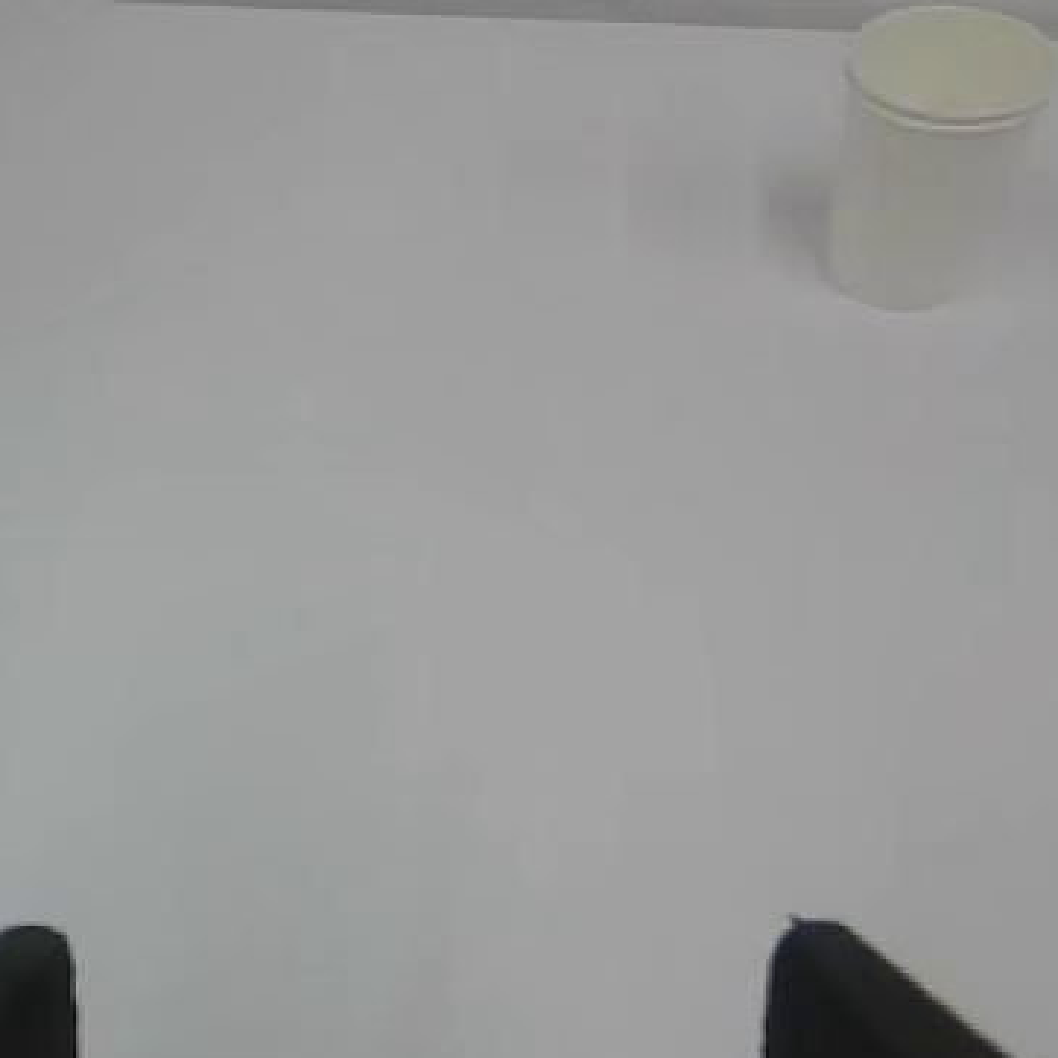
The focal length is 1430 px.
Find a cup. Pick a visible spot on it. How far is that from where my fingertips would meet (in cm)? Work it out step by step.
Where the fingertips would meet: pixel (421, 1033), depth ≈ 12.0 cm
Cup: pixel (942, 153), depth ≈ 48.5 cm
Forward = object depth − fingertip depth = 48.5 − 12.0 = 36.5 cm
Right of the fingertips ≈ 18.1 cm
Down from the fingertips ≈ -19.9 cm
Total distance = √(forward² + right² + down²) = √(36.5² + 18.1² + (-19.9)²) = 45.3 cm
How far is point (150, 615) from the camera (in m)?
0.454
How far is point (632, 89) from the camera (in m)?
0.641
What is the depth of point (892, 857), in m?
0.395
